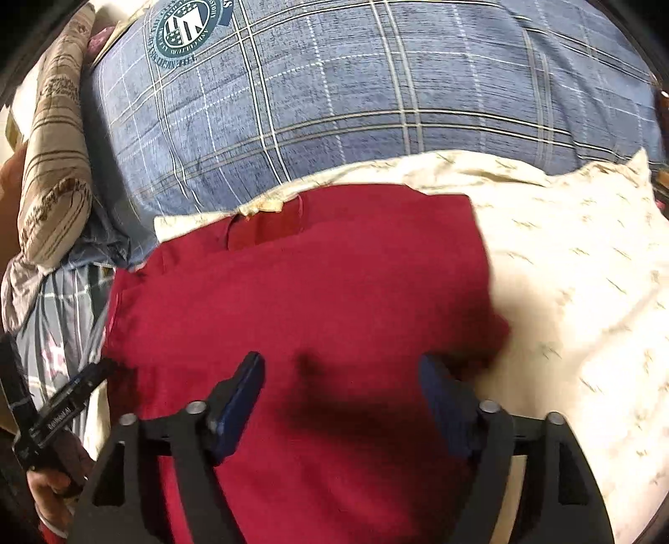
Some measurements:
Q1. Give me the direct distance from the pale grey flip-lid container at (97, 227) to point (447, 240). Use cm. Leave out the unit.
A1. not in the image

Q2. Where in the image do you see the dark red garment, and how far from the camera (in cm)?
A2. (317, 293), 17.3 cm

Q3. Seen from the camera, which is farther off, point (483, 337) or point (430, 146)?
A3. point (430, 146)

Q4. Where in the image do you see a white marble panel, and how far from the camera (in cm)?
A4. not visible

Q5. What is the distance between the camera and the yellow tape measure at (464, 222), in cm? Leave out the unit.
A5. not in frame

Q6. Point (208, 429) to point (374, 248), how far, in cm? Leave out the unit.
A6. 15.1

